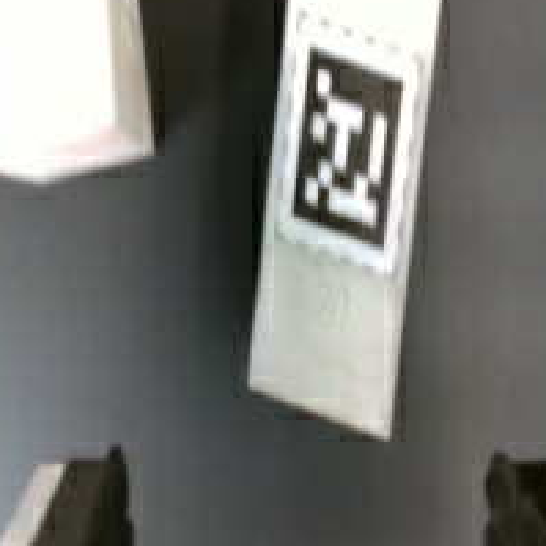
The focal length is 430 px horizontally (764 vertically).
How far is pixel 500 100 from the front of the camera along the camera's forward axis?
0.12m

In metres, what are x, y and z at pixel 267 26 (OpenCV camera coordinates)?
(-0.001, -0.038, 0.118)

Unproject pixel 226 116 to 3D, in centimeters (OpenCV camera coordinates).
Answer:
(-1.3, -2.4, 11.7)

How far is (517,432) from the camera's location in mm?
121

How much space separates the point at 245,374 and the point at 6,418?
0.06 meters

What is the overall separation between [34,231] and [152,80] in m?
0.04

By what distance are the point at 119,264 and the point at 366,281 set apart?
0.217 feet

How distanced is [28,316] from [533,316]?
0.14 m

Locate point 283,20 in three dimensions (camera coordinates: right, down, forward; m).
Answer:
(0.003, -0.039, 0.118)

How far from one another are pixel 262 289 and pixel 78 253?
0.06 meters

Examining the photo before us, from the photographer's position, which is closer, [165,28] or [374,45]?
[374,45]

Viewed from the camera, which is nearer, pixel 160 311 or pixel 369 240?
pixel 369 240

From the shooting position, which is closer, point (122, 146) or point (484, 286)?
point (122, 146)

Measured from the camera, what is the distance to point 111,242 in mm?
116

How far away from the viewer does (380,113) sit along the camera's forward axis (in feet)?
0.29

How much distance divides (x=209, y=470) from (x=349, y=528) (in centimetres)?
3.9

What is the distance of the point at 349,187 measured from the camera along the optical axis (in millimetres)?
90

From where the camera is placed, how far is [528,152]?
0.396ft

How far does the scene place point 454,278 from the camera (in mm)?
120

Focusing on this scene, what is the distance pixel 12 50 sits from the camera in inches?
3.40

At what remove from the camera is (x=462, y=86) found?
12.0cm
